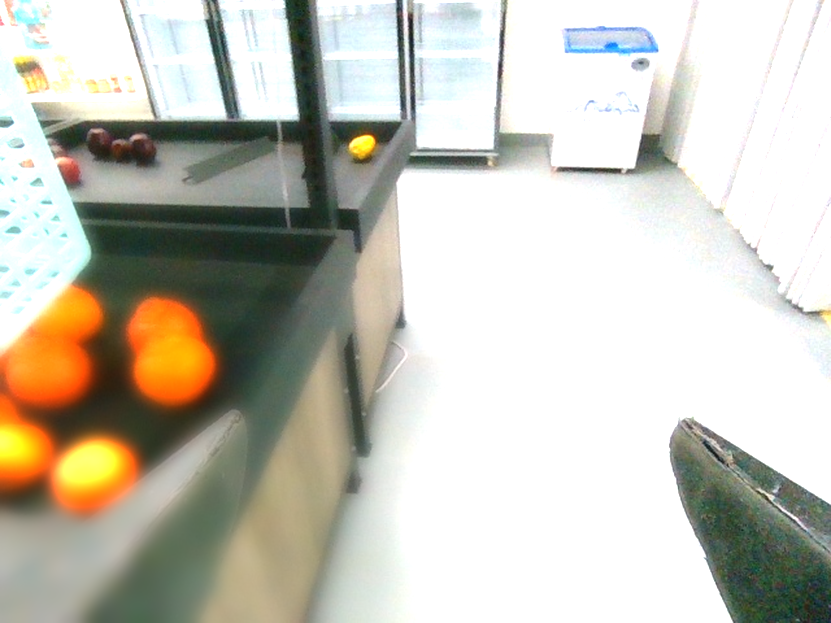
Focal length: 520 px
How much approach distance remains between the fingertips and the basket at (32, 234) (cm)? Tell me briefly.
About 27.5cm.

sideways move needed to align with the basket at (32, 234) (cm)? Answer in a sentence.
It comes to 28.7cm left.

